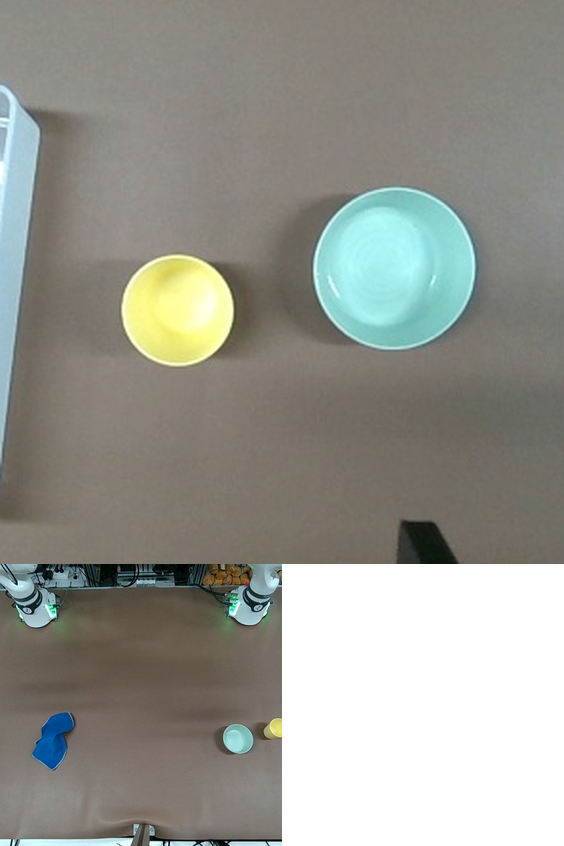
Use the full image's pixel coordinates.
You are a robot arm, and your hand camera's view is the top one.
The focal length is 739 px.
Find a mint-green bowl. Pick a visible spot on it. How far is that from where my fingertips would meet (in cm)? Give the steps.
Where the fingertips would meet: at (182, 561), depth ≈ 16.4 cm
Mint-green bowl: at (396, 268), depth ≈ 58.9 cm
Forward = object depth − fingertip depth = 58.9 − 16.4 = 42.5 cm
Right of the fingertips ≈ 14.4 cm
Down from the fingertips ≈ -7.4 cm
Distance = √(forward² + right² + down²) = √(42.5² + 14.4² + (-7.4)²) = 45.5 cm
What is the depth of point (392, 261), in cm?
58.8
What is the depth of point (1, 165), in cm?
58.2
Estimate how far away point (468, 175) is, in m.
0.585
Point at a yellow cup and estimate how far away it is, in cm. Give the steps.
Pixel: (177, 310)
Edge pixels: (122, 311), (234, 311)
Span in the image = 234 − 122 = 112 px
Real span ≈ 8.5 cm
Distance = focal length × real span / span in the image = 739 × 8.5 / 112 = 56.1 cm
